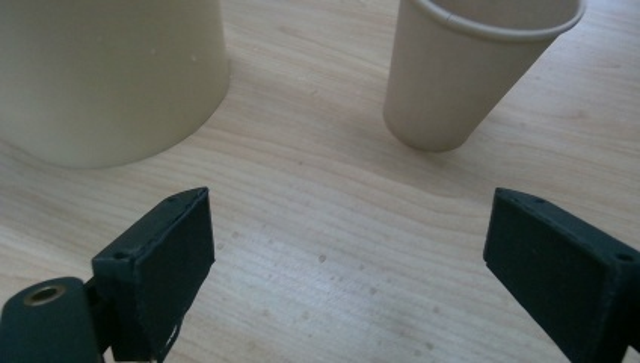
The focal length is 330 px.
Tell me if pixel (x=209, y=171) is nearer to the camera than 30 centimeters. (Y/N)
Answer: Y
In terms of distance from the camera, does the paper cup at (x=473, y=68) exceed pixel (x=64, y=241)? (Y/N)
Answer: N
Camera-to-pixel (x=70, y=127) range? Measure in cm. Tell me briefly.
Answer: From where the picture was taken, pixel (x=70, y=127) is about 15.4 centimeters away.
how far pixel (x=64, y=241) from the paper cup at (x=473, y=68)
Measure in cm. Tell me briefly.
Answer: The actual distance between pixel (x=64, y=241) and the paper cup at (x=473, y=68) is close to 20.0 centimeters.
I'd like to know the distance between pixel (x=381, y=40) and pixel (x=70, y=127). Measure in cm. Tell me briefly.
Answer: The estimated distance from pixel (x=70, y=127) to pixel (x=381, y=40) is 20.3 centimeters.
